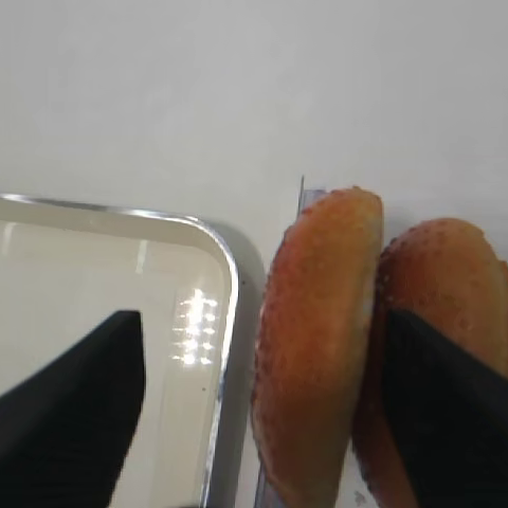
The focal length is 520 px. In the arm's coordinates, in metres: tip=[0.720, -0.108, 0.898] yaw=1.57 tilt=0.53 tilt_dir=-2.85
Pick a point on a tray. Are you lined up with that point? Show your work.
Tray: at (111, 328)
Where the gripper would land: (265, 342)
Offset right in the image ≈ -0.028 m
Offset up in the image ≈ 0.004 m
Image right, in the arm's axes = (cos(yaw), sin(yaw)) = (cos(1.57), sin(1.57)) = (0.001, 1.000)
Image up, in the arm's axes = (-sin(yaw), cos(yaw)) = (-1.000, 0.001)
Move = offset right × image right + offset up × image up = -0.028 × (0.001, 1.000) + 0.004 × (-1.000, 0.001) = (-0.004, -0.028) m
New position = tip + move = (0.720, -0.108) + (-0.004, -0.028) = (0.716, -0.136) m
Length of the move = √((-0.004)² + (-0.028)²) = 0.028 m
Lined up (within 0.02 m)? 0.028 ≥ 0.02, so no
